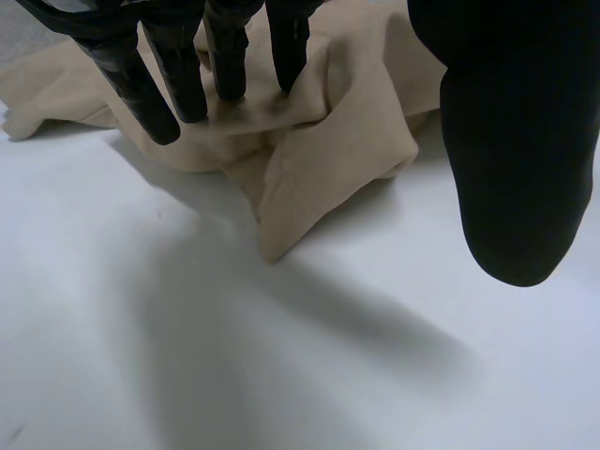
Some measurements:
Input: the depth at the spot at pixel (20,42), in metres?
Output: The spot at pixel (20,42) has a depth from the camera of 0.547 metres.
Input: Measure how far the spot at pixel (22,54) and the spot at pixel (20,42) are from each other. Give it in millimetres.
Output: The vector from the spot at pixel (22,54) to the spot at pixel (20,42) has a length of 17 millimetres.
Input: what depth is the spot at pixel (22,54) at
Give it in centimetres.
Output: The depth of the spot at pixel (22,54) is 55.5 centimetres.
